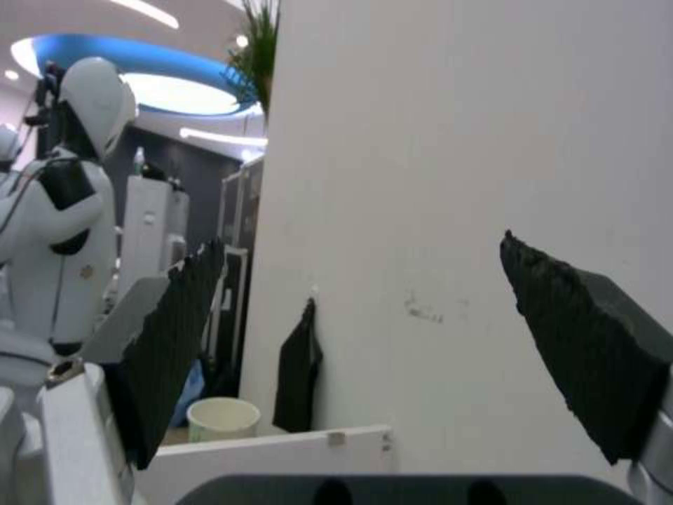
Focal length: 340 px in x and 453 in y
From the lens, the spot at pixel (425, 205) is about 76.9 centimeters away.
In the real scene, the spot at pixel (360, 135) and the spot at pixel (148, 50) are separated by 449.9 centimeters, point to point.
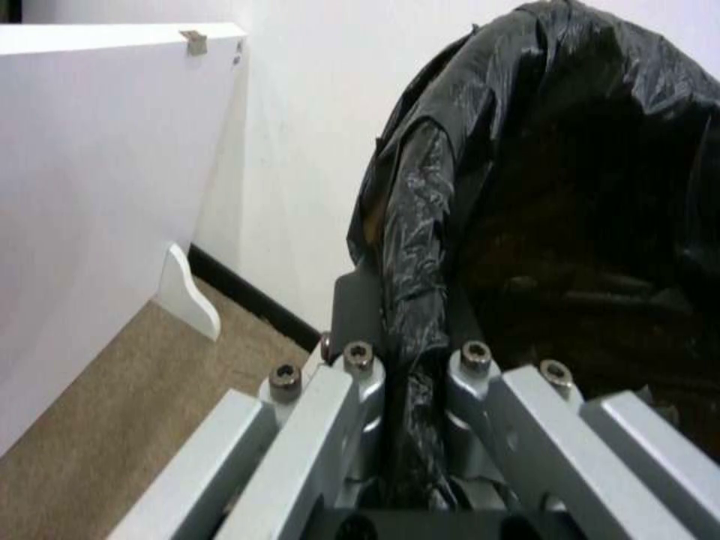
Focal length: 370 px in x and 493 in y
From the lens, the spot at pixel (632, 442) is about 7.3 centimeters away.
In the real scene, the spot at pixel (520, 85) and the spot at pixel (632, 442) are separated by 10.2 centimeters, point to point.
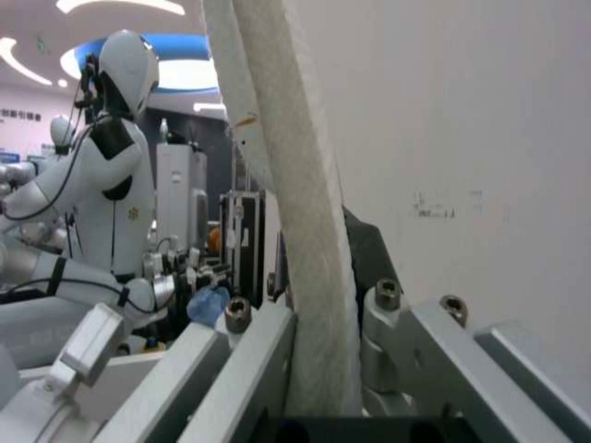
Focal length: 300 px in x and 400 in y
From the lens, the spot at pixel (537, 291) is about 48.8 centimeters away.
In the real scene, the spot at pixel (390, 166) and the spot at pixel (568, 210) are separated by 40.3 centimeters, point to point.
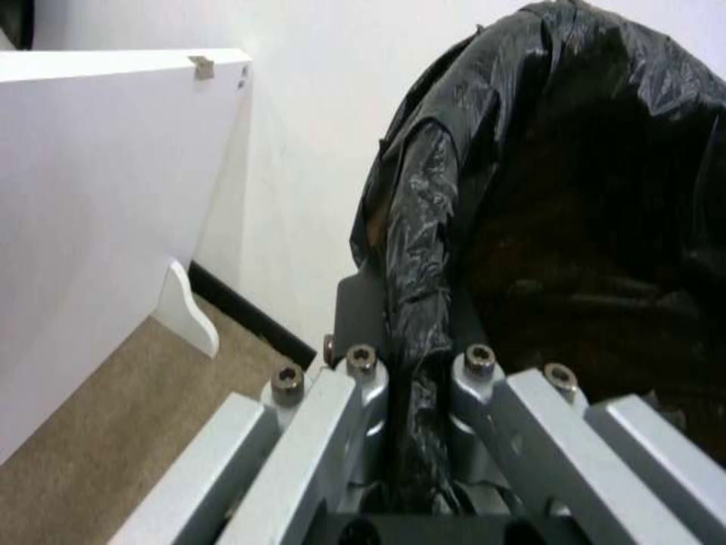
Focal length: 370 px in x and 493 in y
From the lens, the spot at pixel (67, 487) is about 49.1 centimeters away.
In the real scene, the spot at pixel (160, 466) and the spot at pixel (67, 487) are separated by 11.4 centimeters, point to point.
